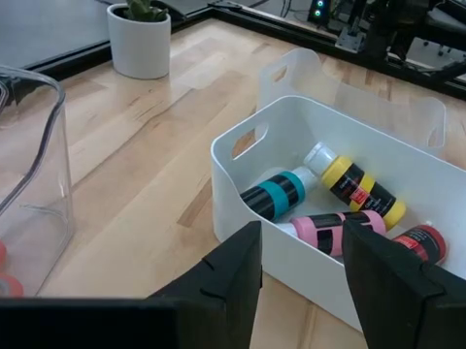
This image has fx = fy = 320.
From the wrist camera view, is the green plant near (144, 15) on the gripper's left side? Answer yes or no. yes
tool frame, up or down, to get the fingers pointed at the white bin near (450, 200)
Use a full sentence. In the end effector's frame, the vertical direction toward the white bin near (450, 200) is down.
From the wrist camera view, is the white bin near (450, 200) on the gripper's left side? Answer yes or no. no
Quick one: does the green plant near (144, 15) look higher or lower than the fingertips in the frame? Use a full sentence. In the frame, the green plant near (144, 15) appears higher than the fingertips.
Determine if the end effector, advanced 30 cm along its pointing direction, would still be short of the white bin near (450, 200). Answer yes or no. no
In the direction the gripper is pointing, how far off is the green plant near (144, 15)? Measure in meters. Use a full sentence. The fingertips would draw even with the green plant near (144, 15) after a forward move of 0.338 m.
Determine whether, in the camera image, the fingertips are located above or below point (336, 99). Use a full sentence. The fingertips appear below point (336, 99) in the camera image.
